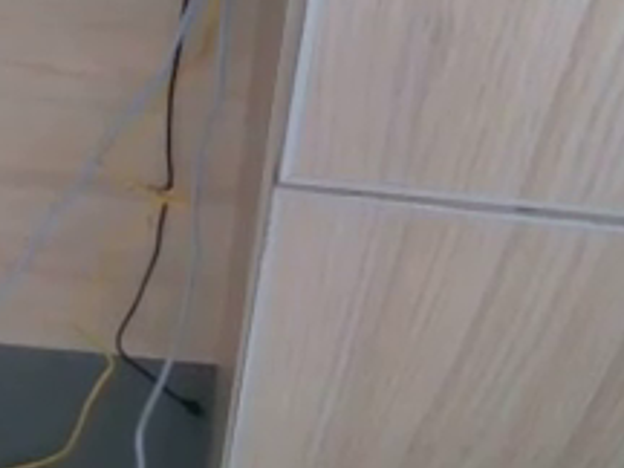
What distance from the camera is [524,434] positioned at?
20.25 inches

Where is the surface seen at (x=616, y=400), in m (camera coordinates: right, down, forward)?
(0.148, 0.081, 0.491)

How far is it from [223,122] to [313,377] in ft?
1.805

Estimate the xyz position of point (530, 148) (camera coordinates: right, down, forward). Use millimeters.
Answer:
(84, -33, 380)

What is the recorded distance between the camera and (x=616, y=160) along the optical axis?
38.3 cm

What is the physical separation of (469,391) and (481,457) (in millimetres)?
61

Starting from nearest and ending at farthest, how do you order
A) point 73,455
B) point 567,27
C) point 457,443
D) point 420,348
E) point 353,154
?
point 567,27 < point 353,154 < point 420,348 < point 457,443 < point 73,455

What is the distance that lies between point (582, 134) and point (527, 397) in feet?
0.549

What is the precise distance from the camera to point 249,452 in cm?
53.8

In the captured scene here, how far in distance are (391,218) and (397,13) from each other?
0.100m

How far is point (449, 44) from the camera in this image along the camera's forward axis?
346mm

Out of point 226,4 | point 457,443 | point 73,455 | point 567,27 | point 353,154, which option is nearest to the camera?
point 567,27

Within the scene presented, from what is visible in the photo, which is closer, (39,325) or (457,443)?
(457,443)

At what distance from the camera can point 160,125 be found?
1014 millimetres

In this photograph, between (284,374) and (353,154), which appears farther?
(284,374)

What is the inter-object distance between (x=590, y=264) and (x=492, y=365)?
0.079m

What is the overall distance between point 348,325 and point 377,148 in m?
0.108

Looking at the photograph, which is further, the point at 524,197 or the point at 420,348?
the point at 420,348

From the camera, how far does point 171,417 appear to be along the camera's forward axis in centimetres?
124.3

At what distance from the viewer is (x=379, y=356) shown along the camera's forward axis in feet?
1.554

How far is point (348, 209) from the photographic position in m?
0.404

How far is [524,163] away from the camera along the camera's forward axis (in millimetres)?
385

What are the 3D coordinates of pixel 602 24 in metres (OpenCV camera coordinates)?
(0.100, -0.073, 0.340)
